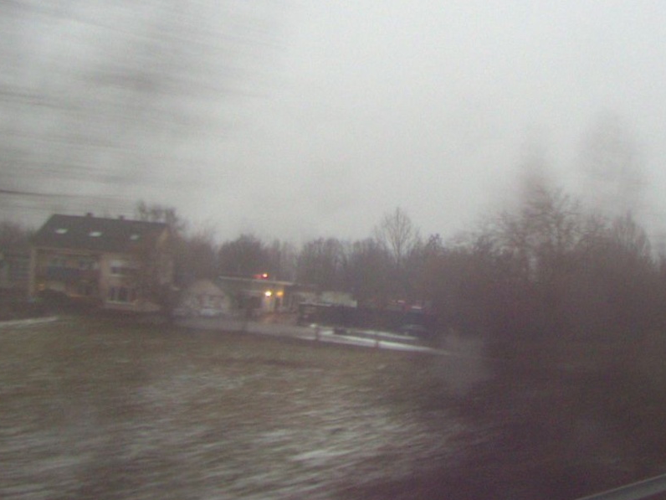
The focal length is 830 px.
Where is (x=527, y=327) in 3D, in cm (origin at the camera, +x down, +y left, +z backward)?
(88, -232, -973)

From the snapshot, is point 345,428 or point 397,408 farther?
point 345,428

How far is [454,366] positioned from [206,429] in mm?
20011

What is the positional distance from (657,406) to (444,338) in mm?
2547

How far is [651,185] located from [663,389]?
8.55 meters

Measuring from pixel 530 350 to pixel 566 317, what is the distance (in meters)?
0.68

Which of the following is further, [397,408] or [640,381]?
[397,408]

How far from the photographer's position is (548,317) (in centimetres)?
1011

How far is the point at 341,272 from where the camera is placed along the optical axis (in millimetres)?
74509

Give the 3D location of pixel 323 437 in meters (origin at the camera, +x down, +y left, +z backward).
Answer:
(6.25, 0.30, -28.55)

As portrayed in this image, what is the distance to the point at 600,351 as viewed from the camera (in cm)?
968

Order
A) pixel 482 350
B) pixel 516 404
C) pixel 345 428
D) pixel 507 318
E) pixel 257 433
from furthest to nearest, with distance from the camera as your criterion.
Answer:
pixel 345 428 > pixel 257 433 > pixel 482 350 > pixel 507 318 > pixel 516 404

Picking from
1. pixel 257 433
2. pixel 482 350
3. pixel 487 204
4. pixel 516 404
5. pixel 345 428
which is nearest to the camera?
pixel 516 404

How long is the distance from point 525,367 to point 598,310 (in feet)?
4.79

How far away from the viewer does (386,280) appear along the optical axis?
73.2 m

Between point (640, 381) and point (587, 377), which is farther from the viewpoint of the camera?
point (640, 381)

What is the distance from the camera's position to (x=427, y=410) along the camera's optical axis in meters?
9.79

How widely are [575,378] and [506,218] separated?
26.8ft

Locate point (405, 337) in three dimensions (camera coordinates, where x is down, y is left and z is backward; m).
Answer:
(1.19, -1.04, -11.71)

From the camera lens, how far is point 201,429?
95.1 feet

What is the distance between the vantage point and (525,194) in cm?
1737

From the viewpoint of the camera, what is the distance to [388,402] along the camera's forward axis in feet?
36.4

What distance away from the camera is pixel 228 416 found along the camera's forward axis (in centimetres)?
3207
